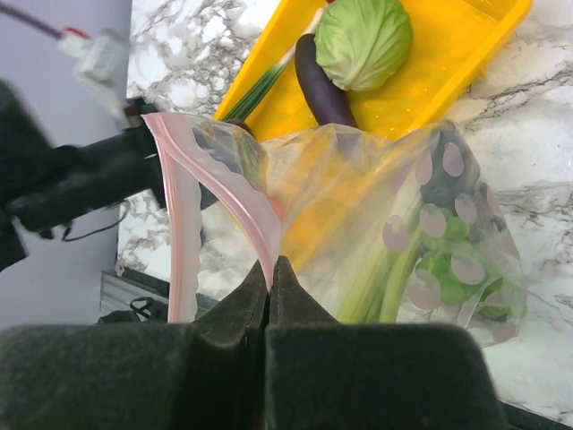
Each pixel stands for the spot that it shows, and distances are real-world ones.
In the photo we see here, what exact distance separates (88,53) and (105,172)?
0.095 meters

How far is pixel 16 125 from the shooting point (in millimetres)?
239

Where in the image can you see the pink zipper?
(224, 193)

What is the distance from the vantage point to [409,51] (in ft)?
1.300

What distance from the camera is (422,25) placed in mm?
387

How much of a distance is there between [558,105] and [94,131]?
808 millimetres

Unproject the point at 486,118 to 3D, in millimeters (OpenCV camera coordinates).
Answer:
(202, -100, 355)

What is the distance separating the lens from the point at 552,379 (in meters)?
0.325

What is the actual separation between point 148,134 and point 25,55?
54.4cm

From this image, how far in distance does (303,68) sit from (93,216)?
60.0 centimetres

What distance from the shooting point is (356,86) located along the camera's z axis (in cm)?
38.0

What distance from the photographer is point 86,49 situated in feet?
0.889

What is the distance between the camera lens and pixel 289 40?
46.4cm

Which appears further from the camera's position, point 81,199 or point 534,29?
point 534,29

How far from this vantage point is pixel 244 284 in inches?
4.28

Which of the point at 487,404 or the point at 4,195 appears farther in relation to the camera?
the point at 4,195

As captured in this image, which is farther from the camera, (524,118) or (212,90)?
(212,90)

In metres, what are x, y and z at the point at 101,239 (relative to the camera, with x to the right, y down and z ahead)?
(-0.429, 0.052, 0.801)
